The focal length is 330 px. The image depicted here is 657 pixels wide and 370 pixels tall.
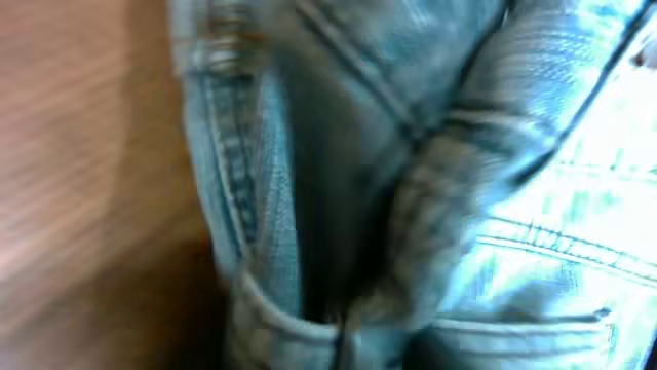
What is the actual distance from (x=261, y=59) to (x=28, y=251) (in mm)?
70

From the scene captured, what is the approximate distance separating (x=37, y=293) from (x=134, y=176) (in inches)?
1.24

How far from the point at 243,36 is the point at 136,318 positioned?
0.254 ft

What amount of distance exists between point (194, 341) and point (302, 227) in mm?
44

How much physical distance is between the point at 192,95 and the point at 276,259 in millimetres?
46

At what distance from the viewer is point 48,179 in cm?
7.0

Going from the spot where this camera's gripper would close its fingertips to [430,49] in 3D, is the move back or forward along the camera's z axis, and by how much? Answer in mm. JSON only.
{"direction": "forward", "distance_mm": 23}

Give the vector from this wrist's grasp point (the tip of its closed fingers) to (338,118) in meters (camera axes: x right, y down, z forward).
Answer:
(0.004, -0.054, 0.005)

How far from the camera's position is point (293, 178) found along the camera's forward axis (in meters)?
0.09

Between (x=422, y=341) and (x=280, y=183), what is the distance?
0.157ft

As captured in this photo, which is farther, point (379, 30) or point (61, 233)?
point (379, 30)

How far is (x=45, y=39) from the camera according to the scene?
0.222 feet

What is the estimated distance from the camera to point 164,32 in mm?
79

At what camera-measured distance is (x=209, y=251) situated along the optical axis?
9.0 cm

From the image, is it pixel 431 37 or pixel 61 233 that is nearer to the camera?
pixel 61 233

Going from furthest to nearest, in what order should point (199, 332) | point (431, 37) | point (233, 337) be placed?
point (431, 37)
point (199, 332)
point (233, 337)

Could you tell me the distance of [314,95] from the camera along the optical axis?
0.10 m

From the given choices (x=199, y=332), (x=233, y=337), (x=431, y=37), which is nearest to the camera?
(x=233, y=337)

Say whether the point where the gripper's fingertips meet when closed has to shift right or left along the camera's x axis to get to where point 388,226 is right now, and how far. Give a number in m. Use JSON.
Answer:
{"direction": "right", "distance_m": 0.018}

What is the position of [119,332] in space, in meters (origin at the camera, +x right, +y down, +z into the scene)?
(-0.051, 0.036, 0.080)

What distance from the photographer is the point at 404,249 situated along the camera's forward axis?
0.09 m

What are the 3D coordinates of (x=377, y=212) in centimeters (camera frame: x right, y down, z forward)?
(1.4, 0.8, 9.7)

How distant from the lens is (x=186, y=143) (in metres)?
0.09

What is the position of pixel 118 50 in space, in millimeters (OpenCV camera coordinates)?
(-48, -31, 75)

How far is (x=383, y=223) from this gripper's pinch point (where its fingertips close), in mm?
28

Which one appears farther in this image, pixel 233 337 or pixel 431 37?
pixel 431 37

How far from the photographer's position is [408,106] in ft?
0.36
